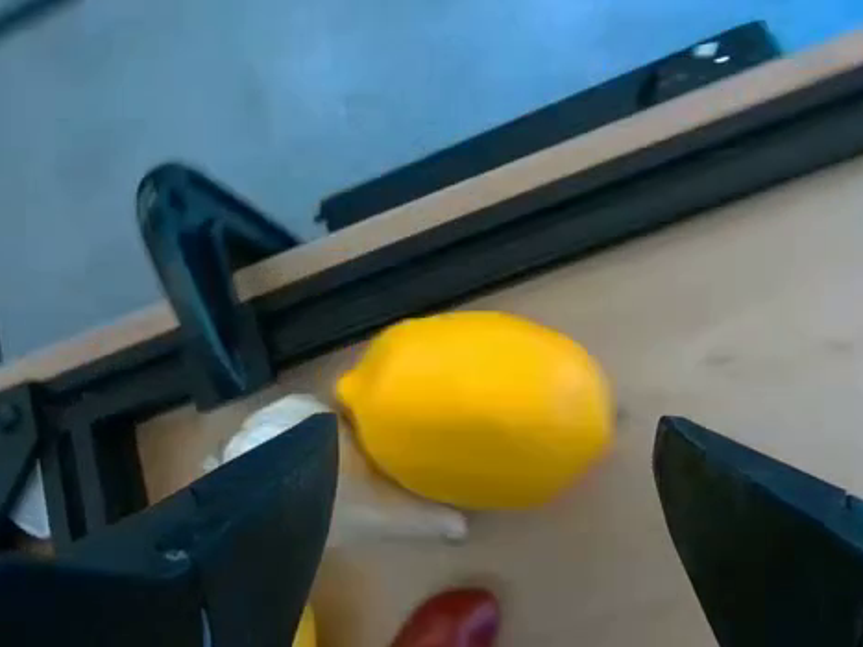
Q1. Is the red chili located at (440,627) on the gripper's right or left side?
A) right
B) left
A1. B)

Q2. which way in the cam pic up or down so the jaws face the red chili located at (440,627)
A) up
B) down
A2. B)

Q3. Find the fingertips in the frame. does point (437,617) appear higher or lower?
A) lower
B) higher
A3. A)

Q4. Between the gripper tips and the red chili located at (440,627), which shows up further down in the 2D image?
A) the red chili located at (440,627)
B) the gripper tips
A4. A)

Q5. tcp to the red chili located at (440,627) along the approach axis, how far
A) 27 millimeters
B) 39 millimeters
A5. A)

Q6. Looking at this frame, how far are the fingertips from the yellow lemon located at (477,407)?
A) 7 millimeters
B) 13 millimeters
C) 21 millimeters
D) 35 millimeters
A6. D)

